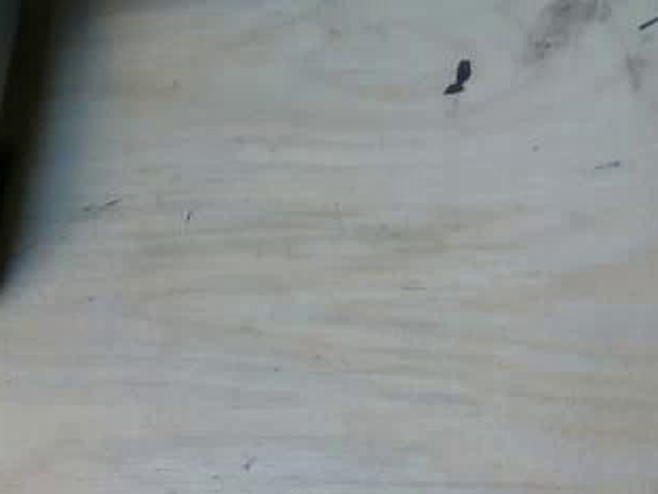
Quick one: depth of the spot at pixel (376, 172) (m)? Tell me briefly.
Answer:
The distance from the camera to the spot at pixel (376, 172) is 0.359 meters.
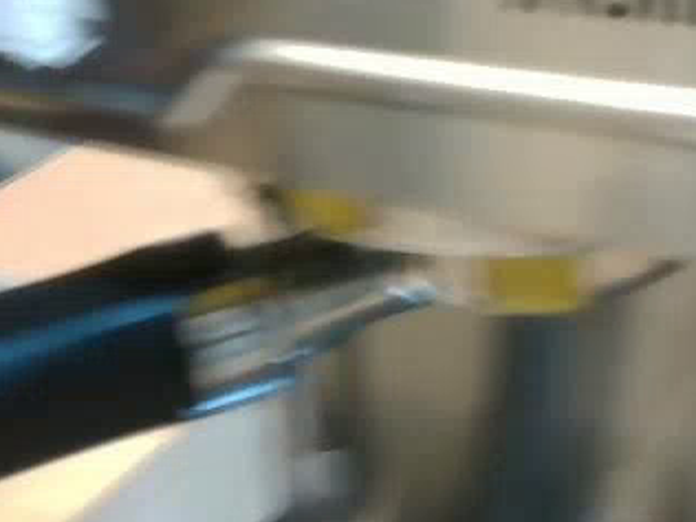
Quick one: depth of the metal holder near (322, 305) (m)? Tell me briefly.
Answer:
The distance from the camera to the metal holder near (322, 305) is 0.228 meters.
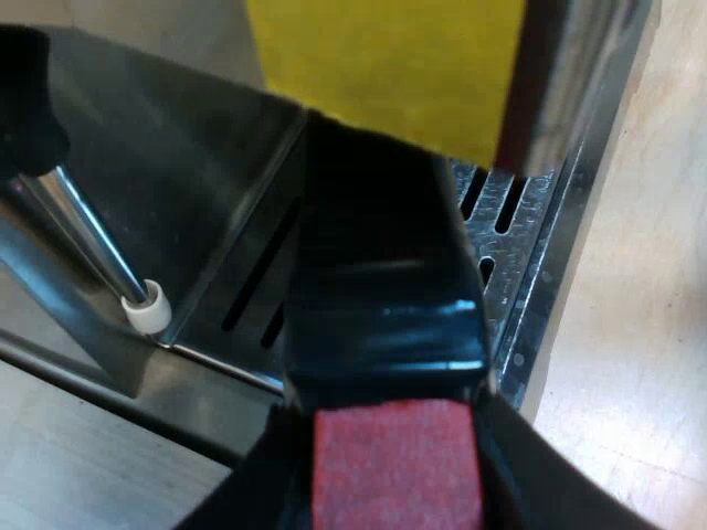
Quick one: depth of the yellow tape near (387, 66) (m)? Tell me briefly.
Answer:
The distance from the camera to the yellow tape near (387, 66) is 0.062 meters.
